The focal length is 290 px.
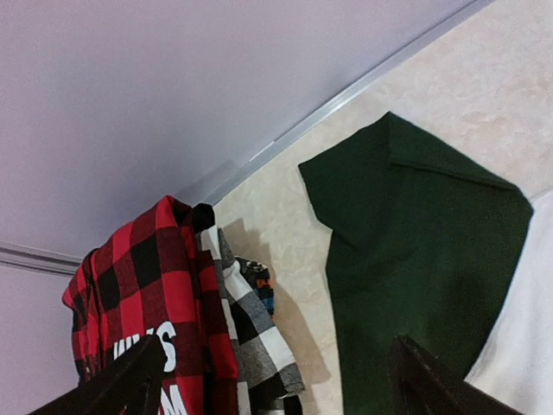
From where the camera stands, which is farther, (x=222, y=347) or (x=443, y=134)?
(x=443, y=134)

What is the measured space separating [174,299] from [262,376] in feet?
0.333

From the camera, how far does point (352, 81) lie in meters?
0.338

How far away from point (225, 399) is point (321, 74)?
13.22 inches

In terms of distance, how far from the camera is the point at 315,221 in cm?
31.5

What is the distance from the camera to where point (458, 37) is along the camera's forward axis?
264mm

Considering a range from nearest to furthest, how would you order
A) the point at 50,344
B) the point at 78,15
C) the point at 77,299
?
the point at 78,15, the point at 77,299, the point at 50,344

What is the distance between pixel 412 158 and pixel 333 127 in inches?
4.12

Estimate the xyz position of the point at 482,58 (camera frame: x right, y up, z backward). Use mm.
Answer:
(232, 162, -244)

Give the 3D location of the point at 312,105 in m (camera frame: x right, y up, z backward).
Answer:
(0.048, 0.122, -0.355)

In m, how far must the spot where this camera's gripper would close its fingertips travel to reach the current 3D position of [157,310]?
0.139

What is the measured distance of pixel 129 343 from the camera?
8.21 inches

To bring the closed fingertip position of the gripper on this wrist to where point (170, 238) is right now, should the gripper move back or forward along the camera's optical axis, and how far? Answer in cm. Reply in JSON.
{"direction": "forward", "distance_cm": 12.4}

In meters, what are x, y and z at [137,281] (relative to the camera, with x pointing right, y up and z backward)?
(-0.114, -0.065, -0.221)

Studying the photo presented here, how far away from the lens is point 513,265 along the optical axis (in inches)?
7.54

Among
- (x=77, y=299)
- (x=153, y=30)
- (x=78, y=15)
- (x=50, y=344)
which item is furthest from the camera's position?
(x=50, y=344)

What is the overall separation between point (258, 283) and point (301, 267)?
5.3 cm

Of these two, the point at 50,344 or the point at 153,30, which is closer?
the point at 153,30

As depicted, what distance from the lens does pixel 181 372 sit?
6.44 inches

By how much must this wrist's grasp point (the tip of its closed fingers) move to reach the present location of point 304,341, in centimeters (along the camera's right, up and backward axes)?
(3.1, -9.2, -19.2)

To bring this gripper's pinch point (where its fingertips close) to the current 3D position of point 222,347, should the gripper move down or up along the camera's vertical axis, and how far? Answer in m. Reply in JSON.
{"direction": "down", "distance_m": 0.058}

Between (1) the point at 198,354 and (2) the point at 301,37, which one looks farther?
(2) the point at 301,37

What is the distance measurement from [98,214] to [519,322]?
0.522 meters

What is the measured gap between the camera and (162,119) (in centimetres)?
29.8

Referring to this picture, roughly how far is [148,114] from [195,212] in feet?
0.386

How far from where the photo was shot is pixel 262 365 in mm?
222

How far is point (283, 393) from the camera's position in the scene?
207 millimetres
